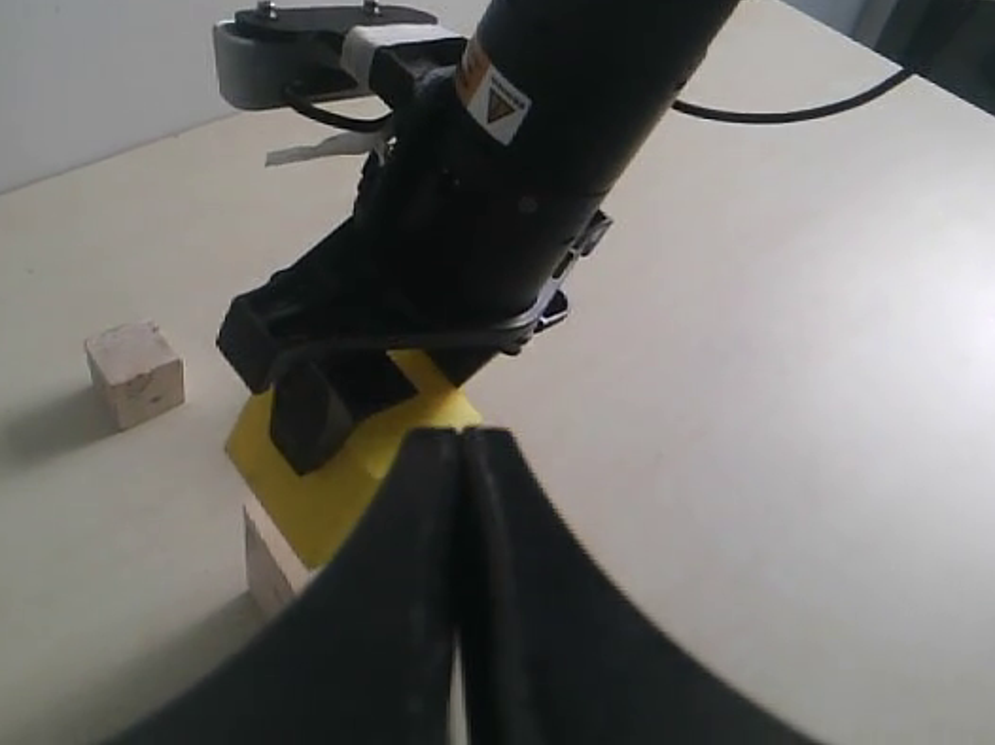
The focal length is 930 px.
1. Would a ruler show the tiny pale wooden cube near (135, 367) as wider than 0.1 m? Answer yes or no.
no
